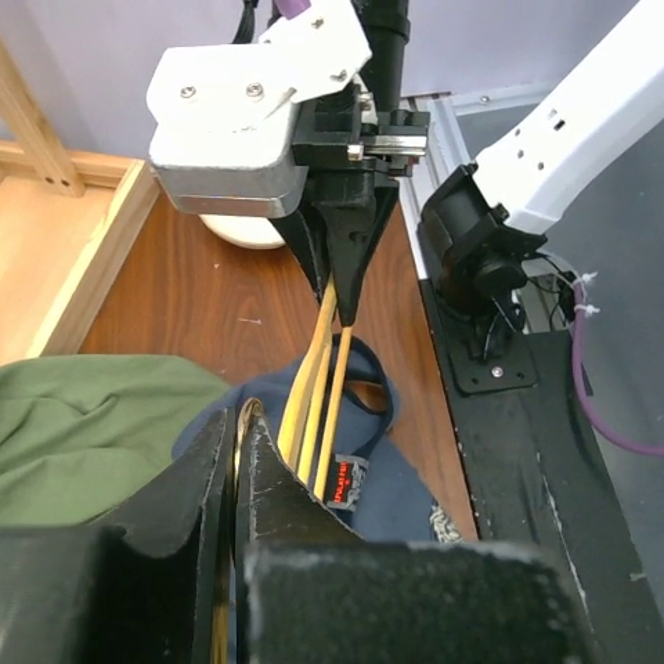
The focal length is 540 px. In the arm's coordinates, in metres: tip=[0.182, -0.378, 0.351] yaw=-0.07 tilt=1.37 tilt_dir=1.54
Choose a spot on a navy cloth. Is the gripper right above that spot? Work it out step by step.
Navy cloth: at (394, 505)
Where the gripper would land: (328, 571)
Error right in the image ≈ 0.055 m
Error up in the image ≈ 0.039 m
Image right, in the arm's axes = (cos(yaw), sin(yaw)) = (cos(-0.07), sin(-0.07)) = (0.998, -0.070)
Image up, in the arm's axes = (-sin(yaw), cos(yaw)) = (0.070, 0.998)
Move = error right × image right + error up × image up = 0.055 × (0.998, -0.070) + 0.039 × (0.070, 0.998) = (0.058, 0.035) m
Goal = tip + move = (0.182, -0.378) + (0.058, 0.035) = (0.240, -0.343) m
Distance to move = √(0.058² + 0.035²) = 0.068 m
Lined up (within 0.02 m)? 0.068 ≥ 0.02, so no
